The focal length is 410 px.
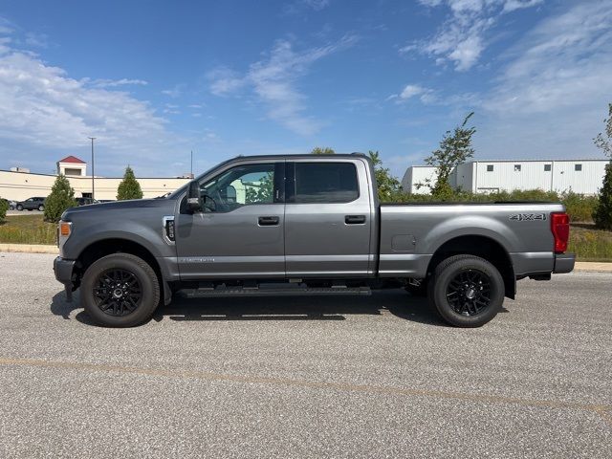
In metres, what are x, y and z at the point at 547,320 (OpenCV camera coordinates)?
(3.22, 1.22, 5.51)

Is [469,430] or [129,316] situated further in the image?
[129,316]

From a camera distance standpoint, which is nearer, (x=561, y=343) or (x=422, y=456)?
(x=422, y=456)

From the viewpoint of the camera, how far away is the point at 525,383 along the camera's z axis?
11.8ft

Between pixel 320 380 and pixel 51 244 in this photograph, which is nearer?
pixel 320 380

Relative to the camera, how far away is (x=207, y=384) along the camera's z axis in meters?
3.56

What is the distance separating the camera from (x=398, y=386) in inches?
139

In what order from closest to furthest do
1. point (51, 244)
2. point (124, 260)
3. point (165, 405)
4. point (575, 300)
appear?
point (165, 405) → point (124, 260) → point (575, 300) → point (51, 244)

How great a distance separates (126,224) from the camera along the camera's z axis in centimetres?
499

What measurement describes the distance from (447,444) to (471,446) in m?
0.16

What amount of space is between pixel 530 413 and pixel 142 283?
4.19 metres

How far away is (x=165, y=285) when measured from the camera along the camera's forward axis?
512 cm

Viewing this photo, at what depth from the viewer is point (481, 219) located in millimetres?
5035

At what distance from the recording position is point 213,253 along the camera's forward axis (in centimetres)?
504

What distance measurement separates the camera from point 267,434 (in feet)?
9.26

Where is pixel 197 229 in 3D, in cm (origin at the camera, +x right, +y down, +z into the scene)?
(-131, 1, 500)

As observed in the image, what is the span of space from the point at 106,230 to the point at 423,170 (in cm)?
6113

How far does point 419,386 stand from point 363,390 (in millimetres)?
490

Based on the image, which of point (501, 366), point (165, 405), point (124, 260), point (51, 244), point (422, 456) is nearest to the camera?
point (422, 456)

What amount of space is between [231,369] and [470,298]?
307cm

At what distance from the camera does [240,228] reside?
16.4 feet

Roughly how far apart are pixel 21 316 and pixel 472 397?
225 inches

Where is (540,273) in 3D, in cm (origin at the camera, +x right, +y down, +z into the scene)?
(291, 54, 512)
